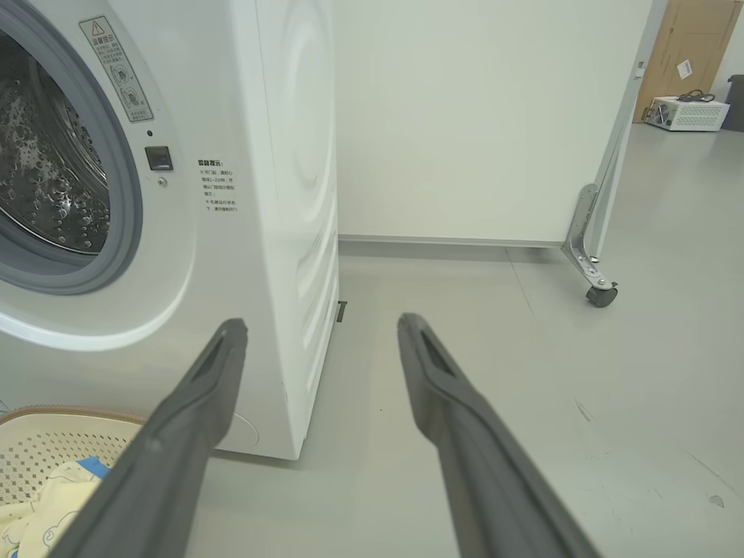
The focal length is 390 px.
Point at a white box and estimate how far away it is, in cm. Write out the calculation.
Pixel: (687, 115)
Opposite edges: (648, 111), (725, 117)
Span in pixels = √((725 - 648)² + (117 - 111)²) = 77 px
Real span ≈ 46.5 cm
Depth = focal length · real span / span in pixels = 390 · 46.5 / 77 = 235.5 cm
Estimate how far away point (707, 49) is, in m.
2.18
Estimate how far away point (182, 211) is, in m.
0.38
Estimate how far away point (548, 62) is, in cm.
79.3
